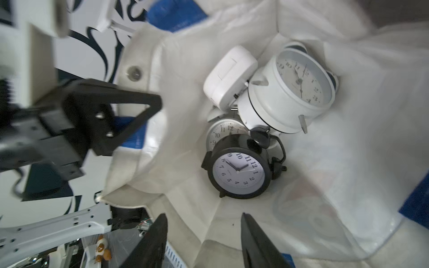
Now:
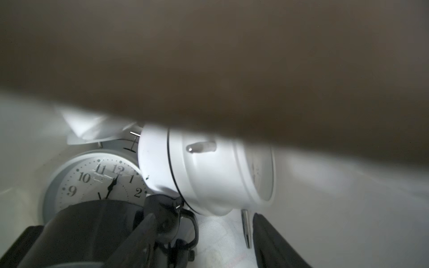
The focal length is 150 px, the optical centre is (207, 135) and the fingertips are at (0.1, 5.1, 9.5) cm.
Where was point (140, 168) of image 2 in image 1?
[241, 119]
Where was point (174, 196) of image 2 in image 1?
[264, 127]
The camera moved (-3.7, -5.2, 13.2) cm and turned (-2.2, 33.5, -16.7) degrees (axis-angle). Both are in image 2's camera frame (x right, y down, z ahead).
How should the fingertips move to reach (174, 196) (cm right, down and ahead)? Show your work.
Match in image 1: (264, 127)
Lens distortion: small, but non-square pixels can throw off triangulation
Estimated depth ~ 13.2 cm
Right of the camera ~ -2.9 cm
Down from the camera ~ 5.0 cm
From the fingertips = (right, down, depth) - fingertips = (-2.9, 5.0, 13.2) - (0.1, 5.1, 9.5) = (-3.0, -0.1, 3.7) cm
Is that point where the fingertips would close? no
